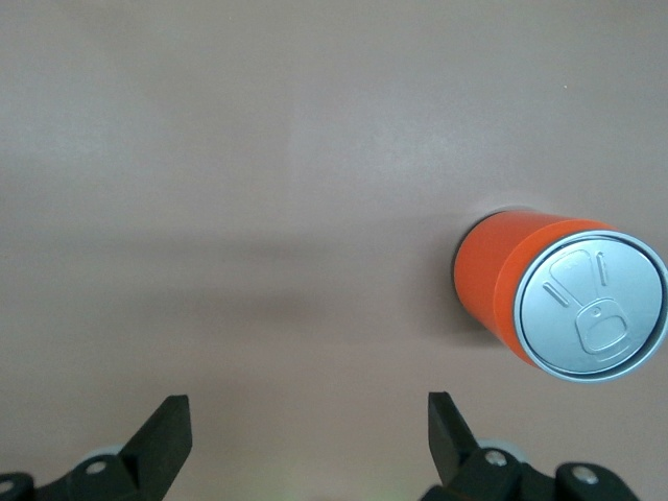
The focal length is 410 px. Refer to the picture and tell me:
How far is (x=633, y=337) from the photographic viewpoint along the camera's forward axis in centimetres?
42.3

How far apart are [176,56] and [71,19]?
15.5 centimetres

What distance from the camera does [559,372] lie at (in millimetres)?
432

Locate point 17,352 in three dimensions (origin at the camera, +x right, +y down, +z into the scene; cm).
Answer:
(-52.0, 16.3, 65.1)

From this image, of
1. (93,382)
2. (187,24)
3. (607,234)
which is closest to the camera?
(607,234)

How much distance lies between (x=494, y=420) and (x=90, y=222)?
0.712 m

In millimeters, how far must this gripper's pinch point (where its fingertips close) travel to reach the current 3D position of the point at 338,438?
562

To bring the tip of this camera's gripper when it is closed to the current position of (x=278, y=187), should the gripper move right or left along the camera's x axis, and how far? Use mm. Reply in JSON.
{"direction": "left", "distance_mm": 76}

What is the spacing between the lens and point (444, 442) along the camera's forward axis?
0.431 ft

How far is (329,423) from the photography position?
26.08 inches

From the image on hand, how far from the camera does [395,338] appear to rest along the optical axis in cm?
63.6

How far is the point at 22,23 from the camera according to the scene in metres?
0.568

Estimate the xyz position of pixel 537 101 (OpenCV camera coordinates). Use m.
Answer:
(0.286, -0.215, 0.571)

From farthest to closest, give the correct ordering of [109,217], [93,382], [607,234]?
[93,382], [109,217], [607,234]

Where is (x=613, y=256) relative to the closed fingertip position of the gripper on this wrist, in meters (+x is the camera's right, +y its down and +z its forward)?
(0.292, -0.056, 0.243)

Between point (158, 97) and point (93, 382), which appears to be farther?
point (93, 382)

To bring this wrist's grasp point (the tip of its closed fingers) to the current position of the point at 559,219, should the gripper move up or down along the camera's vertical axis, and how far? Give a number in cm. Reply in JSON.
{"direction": "up", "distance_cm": 9.6}

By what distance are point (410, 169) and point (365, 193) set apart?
7.4 centimetres

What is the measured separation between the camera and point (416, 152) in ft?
1.926

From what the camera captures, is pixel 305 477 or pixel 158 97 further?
pixel 305 477

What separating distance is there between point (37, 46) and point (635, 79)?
850 millimetres

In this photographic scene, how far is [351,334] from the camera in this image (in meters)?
0.636

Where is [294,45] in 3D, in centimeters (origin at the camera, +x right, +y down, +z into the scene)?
(-5.9, -29.1, 56.6)

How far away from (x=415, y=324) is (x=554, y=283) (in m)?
0.253

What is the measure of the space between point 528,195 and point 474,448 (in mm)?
557

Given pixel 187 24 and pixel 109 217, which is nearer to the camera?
pixel 187 24

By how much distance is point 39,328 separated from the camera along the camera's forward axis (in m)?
0.644
